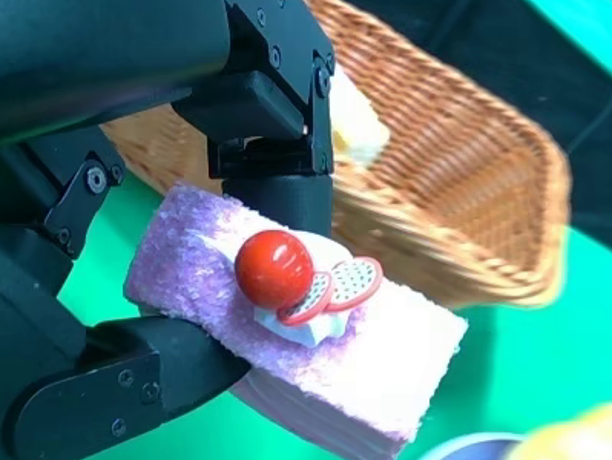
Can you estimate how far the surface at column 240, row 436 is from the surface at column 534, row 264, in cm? approximately 13.8 centimeters
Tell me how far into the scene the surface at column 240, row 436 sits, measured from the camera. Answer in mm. approximately 229 millimeters
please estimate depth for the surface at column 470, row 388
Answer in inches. approximately 12.2 inches
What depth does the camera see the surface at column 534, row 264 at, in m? approximately 0.256 meters
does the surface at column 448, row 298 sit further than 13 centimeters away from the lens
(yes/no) yes
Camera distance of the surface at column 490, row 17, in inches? approximately 33.2 inches
